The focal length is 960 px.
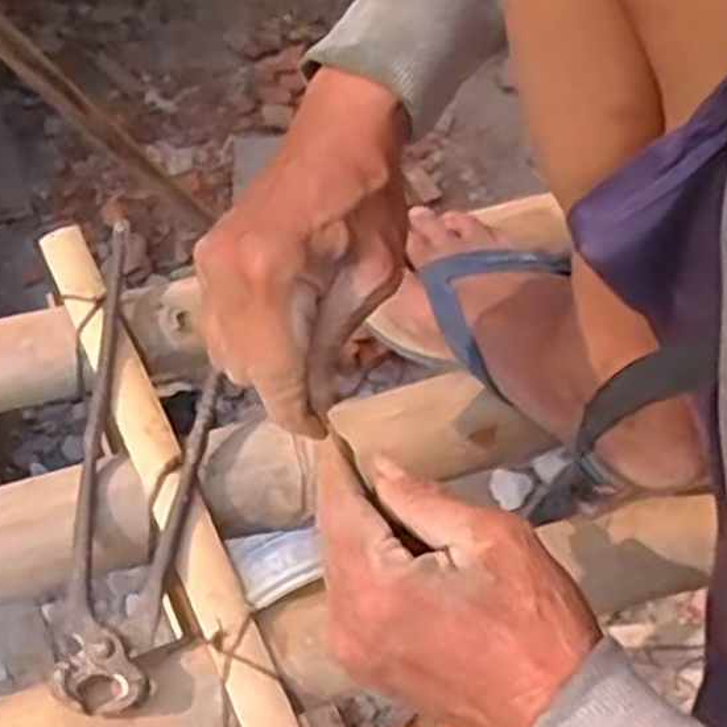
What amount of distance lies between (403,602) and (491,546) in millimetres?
44

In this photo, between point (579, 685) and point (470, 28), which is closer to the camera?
point (579, 685)

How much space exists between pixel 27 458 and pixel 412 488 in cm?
79.0

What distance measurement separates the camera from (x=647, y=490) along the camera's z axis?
657 mm

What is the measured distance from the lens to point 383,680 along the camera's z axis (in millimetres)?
370

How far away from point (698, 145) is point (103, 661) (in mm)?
377

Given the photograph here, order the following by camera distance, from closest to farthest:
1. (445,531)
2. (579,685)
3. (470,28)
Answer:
1. (579,685)
2. (445,531)
3. (470,28)

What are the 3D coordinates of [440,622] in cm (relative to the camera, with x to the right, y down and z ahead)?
(2.6, 9.3, 35.4)

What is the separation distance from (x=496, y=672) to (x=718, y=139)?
0.20 meters

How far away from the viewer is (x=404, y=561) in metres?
0.37

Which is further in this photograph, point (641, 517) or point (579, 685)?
point (641, 517)

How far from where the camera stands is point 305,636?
1.819ft

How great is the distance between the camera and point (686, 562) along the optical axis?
0.64m

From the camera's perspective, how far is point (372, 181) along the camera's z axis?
41.0 cm

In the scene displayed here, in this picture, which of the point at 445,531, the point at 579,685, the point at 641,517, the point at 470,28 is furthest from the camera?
the point at 641,517

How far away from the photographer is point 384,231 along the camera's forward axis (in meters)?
0.41

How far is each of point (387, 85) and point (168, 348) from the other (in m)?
0.28

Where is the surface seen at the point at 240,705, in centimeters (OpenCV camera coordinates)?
(-6.9, 18.9, 52.2)

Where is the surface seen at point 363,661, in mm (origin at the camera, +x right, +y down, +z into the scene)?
(-2, 113, 368)

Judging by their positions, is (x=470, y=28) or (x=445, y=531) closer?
(x=445, y=531)

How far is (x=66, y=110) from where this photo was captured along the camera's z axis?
2405mm

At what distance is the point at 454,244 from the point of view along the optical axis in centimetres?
67.9

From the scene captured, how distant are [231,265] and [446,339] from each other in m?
0.28
